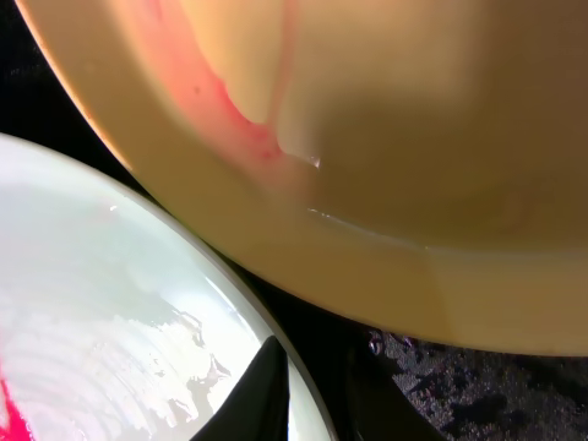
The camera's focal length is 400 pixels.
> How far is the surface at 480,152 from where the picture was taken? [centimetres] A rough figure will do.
9
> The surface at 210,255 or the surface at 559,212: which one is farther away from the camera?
surface at 210,255
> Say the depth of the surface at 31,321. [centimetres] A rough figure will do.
12
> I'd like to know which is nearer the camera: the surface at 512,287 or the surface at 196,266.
surface at 512,287
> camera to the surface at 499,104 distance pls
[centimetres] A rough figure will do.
8
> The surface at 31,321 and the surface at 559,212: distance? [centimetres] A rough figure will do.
15
